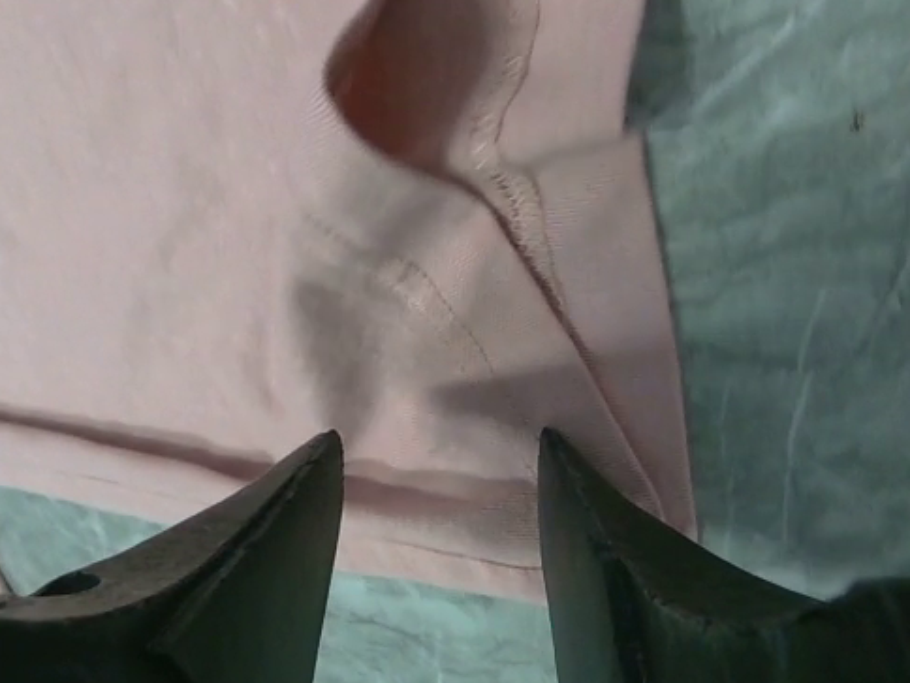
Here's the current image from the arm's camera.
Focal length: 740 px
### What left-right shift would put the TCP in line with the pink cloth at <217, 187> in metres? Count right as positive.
-0.051

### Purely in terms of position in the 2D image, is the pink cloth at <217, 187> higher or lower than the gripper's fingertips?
higher

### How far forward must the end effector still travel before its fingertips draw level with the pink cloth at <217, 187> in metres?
0.054

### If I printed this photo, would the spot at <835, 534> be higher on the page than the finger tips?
no

